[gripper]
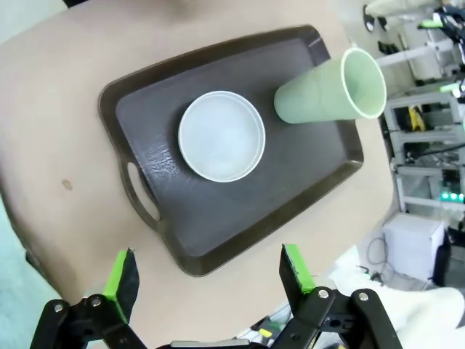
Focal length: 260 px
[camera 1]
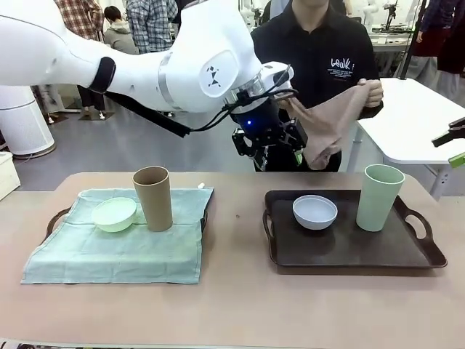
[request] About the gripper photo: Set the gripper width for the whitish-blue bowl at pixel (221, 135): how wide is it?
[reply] 11.4 cm
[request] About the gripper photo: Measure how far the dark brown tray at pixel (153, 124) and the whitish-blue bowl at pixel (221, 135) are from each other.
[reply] 9.6 cm
